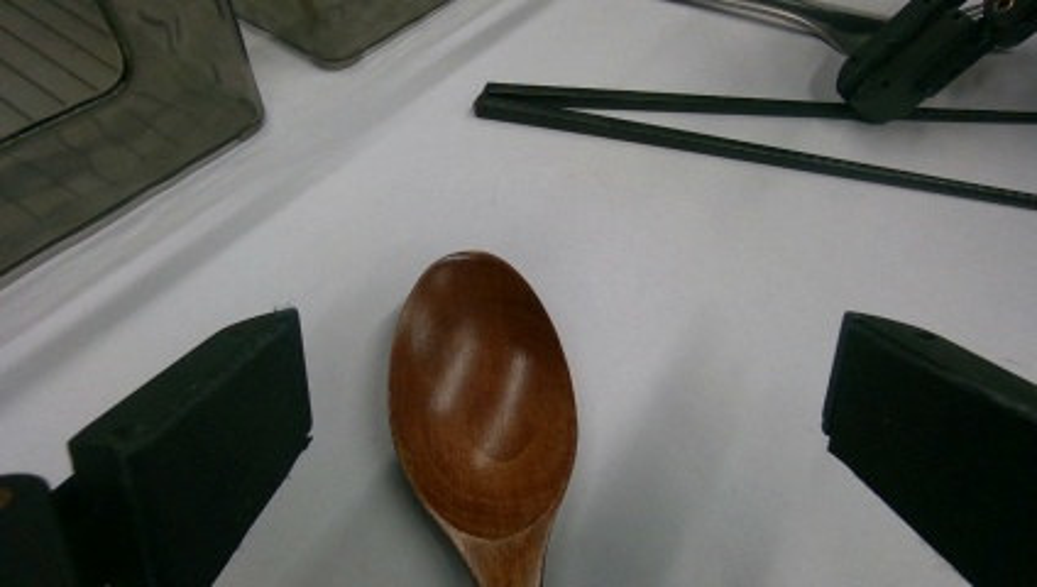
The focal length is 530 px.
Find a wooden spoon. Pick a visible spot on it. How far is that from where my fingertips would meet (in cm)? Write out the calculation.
Where the fingertips would meet: at (566, 324), depth ≈ 11.2 cm
Wooden spoon: at (483, 392), depth ≈ 12.4 cm
Ahead = object depth - fingertip depth = 12.4 - 11.2 = 1.2 cm
Right of the fingertips ≈ -1.8 cm
Down from the fingertips ≈ 1.7 cm
Distance = √(ahead² + right² + down²) = √(1.2² + (-1.8)² + 1.7²) = 2.8 cm
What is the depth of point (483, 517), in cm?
10.8
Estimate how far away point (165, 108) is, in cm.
14.5
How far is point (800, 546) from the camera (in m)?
0.119
